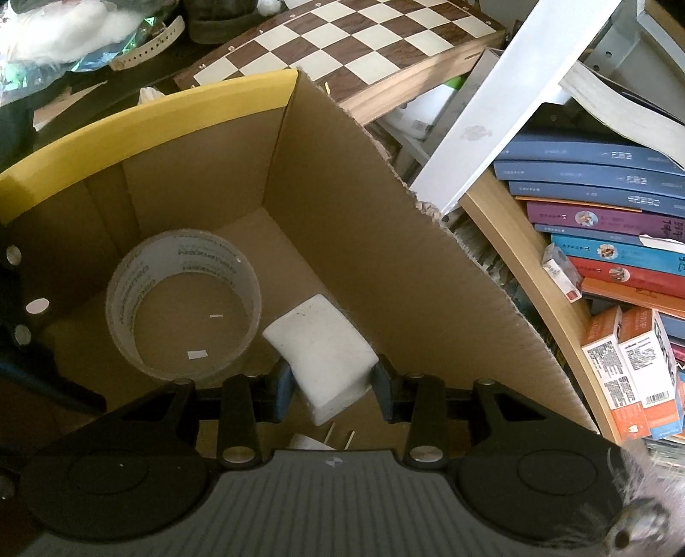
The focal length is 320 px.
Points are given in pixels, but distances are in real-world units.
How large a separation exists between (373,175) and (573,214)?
0.24 metres

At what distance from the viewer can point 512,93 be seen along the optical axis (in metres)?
0.17

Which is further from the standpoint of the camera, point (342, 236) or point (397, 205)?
point (342, 236)

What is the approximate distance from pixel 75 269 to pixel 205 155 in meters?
0.10

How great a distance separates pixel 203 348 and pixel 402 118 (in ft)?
1.01

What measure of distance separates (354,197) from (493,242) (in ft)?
0.57

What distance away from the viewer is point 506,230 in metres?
0.26

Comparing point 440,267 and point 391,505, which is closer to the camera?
point 391,505

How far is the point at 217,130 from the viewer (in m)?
0.14

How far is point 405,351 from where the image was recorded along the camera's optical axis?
18.5cm

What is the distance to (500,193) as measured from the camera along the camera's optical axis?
0.923ft

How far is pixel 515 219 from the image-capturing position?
27.3 centimetres

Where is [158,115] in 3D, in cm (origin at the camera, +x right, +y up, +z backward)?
(-7.4, 7.2, -10.7)

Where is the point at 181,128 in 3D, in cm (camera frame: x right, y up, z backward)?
(-6.9, 7.2, -12.2)

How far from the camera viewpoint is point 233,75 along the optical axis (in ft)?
0.70

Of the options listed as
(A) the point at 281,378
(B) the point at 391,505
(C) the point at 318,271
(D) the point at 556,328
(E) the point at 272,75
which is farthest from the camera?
(D) the point at 556,328

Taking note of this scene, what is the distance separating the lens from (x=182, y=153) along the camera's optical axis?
136mm

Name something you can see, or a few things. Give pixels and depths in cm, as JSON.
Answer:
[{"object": "white foam block", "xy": [321, 351], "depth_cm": 13.5}, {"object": "open cardboard box", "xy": [343, 206], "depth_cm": 16.3}]
